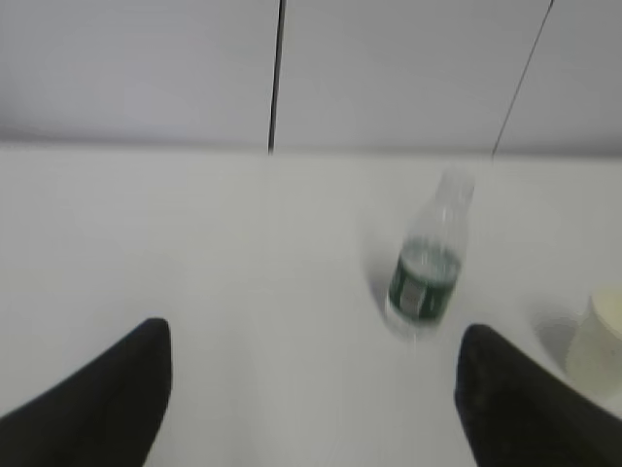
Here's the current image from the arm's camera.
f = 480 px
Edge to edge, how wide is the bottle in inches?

2.2 inches.

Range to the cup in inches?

15.9 inches.

